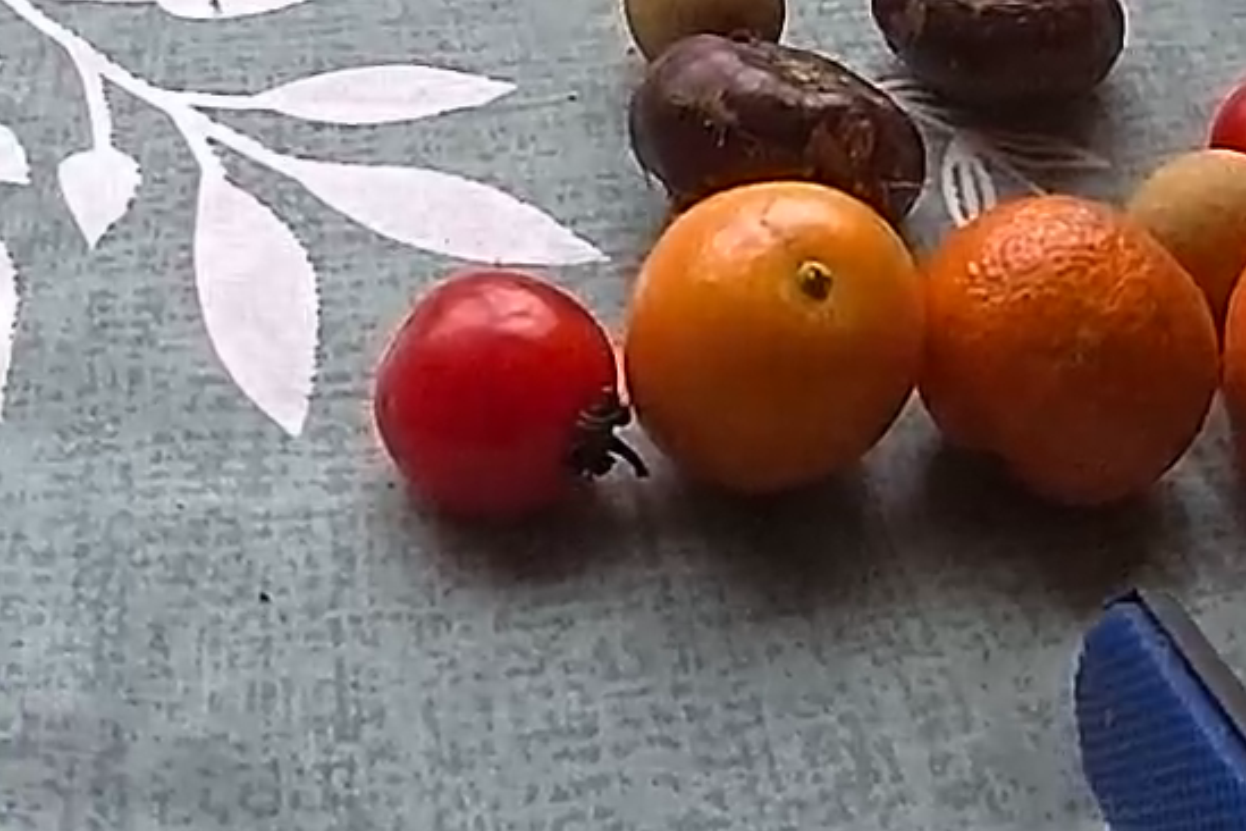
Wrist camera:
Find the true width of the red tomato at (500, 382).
approximately 0.029 m
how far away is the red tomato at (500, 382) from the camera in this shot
approximately 0.159 m
